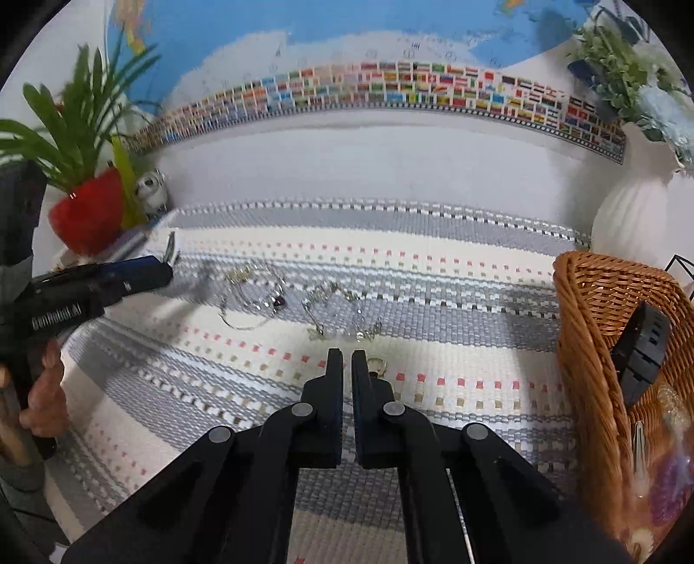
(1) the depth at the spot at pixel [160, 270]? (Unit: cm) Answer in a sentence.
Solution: The depth at the spot at pixel [160, 270] is 15.2 cm.
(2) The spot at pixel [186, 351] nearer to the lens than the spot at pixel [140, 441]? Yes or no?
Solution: no
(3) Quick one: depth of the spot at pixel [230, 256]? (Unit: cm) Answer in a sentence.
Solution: From where the picture was taken, the spot at pixel [230, 256] is about 27.1 cm away.
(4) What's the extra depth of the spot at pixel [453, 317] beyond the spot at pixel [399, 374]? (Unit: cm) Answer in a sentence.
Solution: Measured from the camera, the spot at pixel [453, 317] sits behind the spot at pixel [399, 374] by 2.9 cm.
